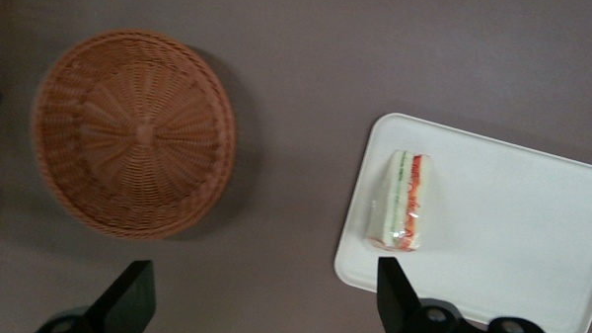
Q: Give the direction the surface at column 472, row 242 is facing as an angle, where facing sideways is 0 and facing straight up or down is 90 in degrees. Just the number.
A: 90
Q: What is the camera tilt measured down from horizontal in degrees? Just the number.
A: 77
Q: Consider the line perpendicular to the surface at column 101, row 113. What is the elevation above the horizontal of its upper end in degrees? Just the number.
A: 88
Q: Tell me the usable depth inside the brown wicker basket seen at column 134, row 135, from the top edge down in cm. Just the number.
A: 4.3
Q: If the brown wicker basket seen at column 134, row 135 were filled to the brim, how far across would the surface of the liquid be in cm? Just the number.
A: 27.3
